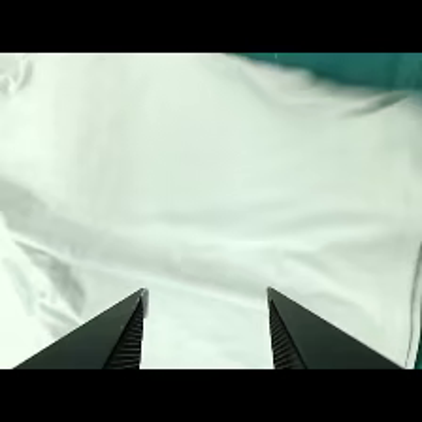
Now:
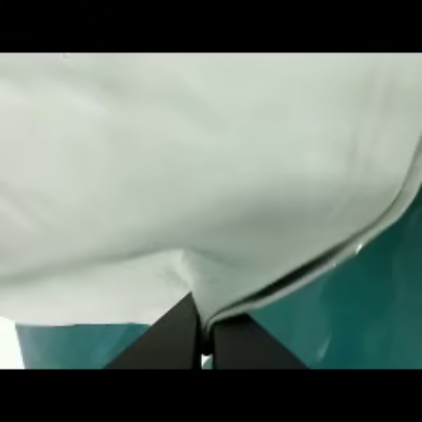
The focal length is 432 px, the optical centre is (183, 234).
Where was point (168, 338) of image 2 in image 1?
on the gripper
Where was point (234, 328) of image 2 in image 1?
on the gripper
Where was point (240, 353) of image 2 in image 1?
on the gripper
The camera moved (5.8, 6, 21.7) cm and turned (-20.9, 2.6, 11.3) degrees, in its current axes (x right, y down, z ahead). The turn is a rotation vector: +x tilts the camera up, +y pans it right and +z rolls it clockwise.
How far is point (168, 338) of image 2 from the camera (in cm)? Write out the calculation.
Same point in image 1: it moves with the camera, so can't triangulate
Estimated depth ≈ 12.2 cm
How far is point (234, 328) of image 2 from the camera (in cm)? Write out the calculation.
Same point in image 1: it moves with the camera, so can't triangulate
Estimated depth ≈ 12.7 cm
